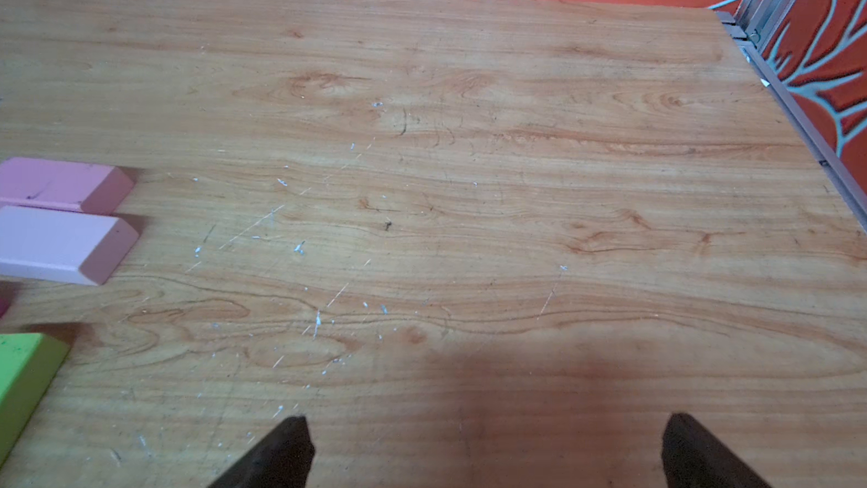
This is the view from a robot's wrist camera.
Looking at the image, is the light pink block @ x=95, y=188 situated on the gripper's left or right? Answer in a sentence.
That's left.

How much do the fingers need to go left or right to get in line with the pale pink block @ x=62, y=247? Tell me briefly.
Around 20.7cm left.

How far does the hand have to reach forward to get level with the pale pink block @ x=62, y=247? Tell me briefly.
Approx. 9.2cm.

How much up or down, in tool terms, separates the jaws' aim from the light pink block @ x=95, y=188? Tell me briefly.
1.5cm up in the tool frame.

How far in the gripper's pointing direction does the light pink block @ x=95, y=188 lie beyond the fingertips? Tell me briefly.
12.2cm ahead.

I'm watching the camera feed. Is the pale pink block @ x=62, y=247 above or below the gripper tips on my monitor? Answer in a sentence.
The pale pink block @ x=62, y=247 appears above the gripper tips in the image.

